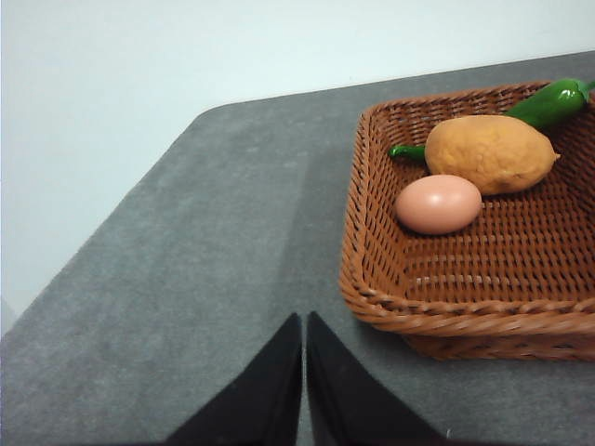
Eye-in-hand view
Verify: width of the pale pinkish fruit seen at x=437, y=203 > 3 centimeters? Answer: Yes
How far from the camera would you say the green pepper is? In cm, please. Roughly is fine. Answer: 34 centimeters
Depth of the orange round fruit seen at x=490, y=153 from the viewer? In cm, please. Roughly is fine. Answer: 31 centimeters
